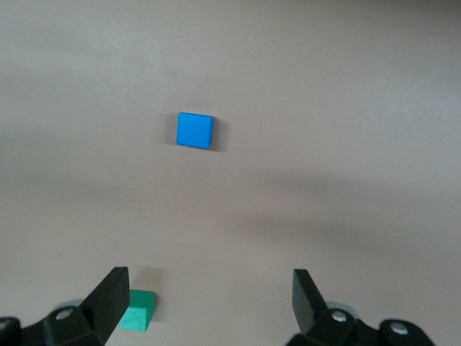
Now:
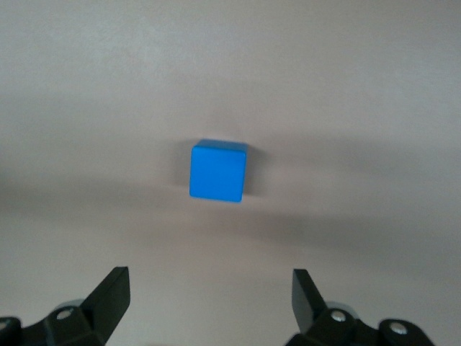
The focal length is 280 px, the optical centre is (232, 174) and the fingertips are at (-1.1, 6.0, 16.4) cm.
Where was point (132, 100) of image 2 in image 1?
[139, 86]
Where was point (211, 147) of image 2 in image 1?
[190, 114]
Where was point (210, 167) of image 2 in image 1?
[190, 125]
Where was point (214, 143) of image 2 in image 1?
[192, 114]
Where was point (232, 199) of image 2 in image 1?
[203, 146]
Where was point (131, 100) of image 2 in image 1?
[138, 86]
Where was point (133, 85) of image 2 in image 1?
[140, 76]
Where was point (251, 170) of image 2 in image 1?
[217, 134]
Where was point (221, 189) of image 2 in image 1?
[196, 139]
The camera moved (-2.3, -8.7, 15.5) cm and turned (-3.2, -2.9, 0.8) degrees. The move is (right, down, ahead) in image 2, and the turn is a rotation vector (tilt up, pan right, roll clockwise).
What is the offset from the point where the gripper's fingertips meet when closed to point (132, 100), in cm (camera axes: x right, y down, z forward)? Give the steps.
Match in image 1: (139, 86)
Lens distortion: small
With the camera's turn undone = (139, 86) rotated by (3.2, 2.9, -0.8) degrees = (152, 71)
Shift in y = 71 - 100 = -29 px
Pixels from centre = 71 - 174 = -103 px
Depth = (focal length * move down - pixels from centre * move ahead) / shift = (280 * (-8.7) - (-103) * 15.5) / (-29) = (-2436 - (-1596.5)) / (-29) = -839.5 / (-29) = 28.9 cm
Right of the camera = (x - centre x) * depth / focal length = (132 - 232) * 28.9 / 280 = -10.3 cm
Down from the camera = (y - centre y) * depth / focal length = (100 - 174) * 28.9 / 280 = -7.6 cm
From the fingertips = (right, down, depth) - fingertips = (-10.3, -7.6, 28.9) - (-1.1, 6.0, 16.4) = (-9.2, -13.6, 12.5) cm
Between the fingers? no
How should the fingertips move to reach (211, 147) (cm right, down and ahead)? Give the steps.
Match in image 1: (190, 114)
Lens distortion: small
With the camera's turn undone = (190, 114) rotated by (3.2, 2.9, -0.8) degrees = (203, 98)
Shift in y = 98 - 147 = -49 px
Pixels from centre = 98 - 174 = -76 px
Depth = (focal length * move down - pixels from centre * move ahead) / shift = (280 * (-8.7) - (-76) * 15.5) / (-49) = (-2436 - (-1178)) / (-49) = -1258 / (-49) = 25.7 cm
Right of the camera = (x - centre x) * depth / focal length = (211 - 232) * 25.7 / 280 = -1.9 cm
Down from the camera = (y - centre y) * depth / focal length = (147 - 174) * 25.7 / 280 = -2.5 cm
From the fingertips = (right, down, depth) - fingertips = (-1.9, -2.5, 25.7) - (-1.1, 6.0, 16.4) = (-0.8, -8.5, 9.3) cm
Between the fingers? no
